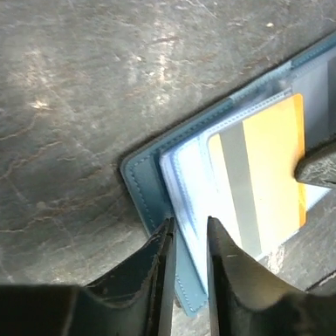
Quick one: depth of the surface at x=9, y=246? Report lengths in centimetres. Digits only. 11.7
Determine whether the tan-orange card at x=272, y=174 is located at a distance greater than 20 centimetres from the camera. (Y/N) N
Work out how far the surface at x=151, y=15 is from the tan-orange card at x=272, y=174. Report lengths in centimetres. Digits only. 9.7
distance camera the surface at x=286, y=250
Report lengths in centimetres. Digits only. 23.2
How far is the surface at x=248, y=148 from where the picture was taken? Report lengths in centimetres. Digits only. 15.7
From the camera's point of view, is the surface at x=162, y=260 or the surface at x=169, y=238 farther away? surface at x=169, y=238
